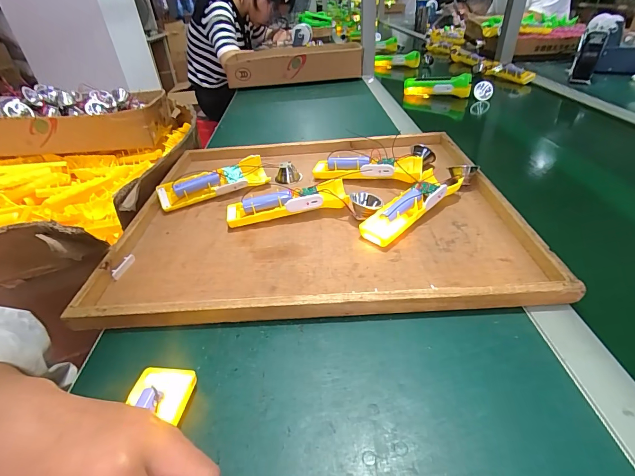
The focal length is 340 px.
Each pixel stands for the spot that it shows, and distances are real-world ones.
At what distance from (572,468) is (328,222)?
323mm

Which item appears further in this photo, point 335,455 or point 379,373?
point 379,373

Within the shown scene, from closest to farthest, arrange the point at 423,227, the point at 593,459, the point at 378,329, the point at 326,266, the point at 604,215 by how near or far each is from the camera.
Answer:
the point at 593,459 < the point at 378,329 < the point at 326,266 < the point at 423,227 < the point at 604,215

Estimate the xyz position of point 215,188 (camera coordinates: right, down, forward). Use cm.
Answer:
(-15.2, -7.4, 51.0)

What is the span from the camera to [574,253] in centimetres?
117.5

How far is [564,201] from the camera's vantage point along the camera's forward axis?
1.120m

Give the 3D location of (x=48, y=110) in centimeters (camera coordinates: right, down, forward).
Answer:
(-53.2, -25.3, 67.7)

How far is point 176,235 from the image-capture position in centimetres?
45.2

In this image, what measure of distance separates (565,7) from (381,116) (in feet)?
4.110

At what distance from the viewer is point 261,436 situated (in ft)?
0.808

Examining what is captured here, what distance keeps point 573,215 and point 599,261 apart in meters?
0.176

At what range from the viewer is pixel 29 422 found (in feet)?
0.582

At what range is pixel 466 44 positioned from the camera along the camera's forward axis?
1.415 meters

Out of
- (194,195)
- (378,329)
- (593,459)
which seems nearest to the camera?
(593,459)

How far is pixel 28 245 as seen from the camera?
43.0cm

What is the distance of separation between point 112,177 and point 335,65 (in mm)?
700

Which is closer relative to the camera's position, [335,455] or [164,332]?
[335,455]

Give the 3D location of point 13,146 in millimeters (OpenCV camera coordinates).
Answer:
(-594, -179, 668)

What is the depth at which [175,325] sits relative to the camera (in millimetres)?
331

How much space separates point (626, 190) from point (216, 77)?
149.8 cm

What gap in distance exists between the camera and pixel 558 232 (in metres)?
1.192

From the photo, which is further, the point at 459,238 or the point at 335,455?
the point at 459,238

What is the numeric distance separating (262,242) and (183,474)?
10.67 inches
